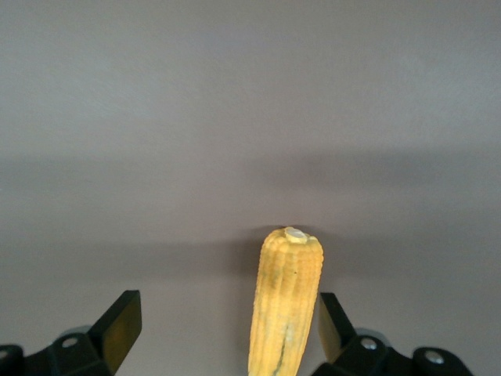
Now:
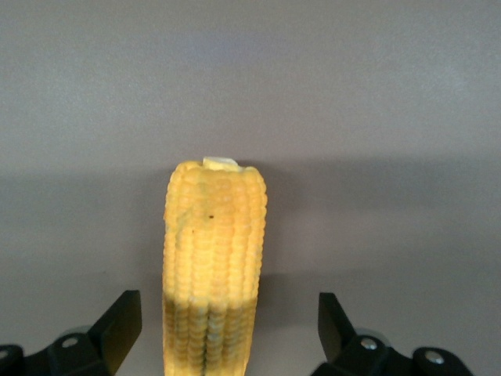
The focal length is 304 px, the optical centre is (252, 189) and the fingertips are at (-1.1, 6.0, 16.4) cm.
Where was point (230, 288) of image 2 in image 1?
[301, 311]
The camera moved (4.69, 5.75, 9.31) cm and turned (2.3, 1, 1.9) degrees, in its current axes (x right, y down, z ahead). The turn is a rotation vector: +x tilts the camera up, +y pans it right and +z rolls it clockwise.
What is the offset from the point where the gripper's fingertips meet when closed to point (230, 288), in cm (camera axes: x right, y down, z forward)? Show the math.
Match in image 1: (301, 311)
Lens distortion: small
With the camera's turn undone = (301, 311) rotated by (-2.3, -1, -1.9) degrees = (301, 323)
Shift in x = 301 - 230 = 71 px
Pixels from centre = 301 - 252 = 49 px
Depth = (focal length * move right - pixels from centre * move ahead) / shift = (304 * 4.69 - 49 * 9.31) / 71 = (1425.76 - 456.19) / 71 = 969.57 / 71 = 13.7 cm
Right of the camera = (x - centre x) * depth / focal length = (230 - 252) * 13.7 / 304 = -1.0 cm
Down from the camera = (y - centre y) * depth / focal length = (288 - 189) * 13.7 / 304 = 4.5 cm
From the fingertips = (right, down, depth) - fingertips = (-1.0, 4.5, 13.7) - (-1.1, 6.0, 16.4) = (0.1, -1.5, -2.7) cm
Would the fingertips close on that exact spot? maybe
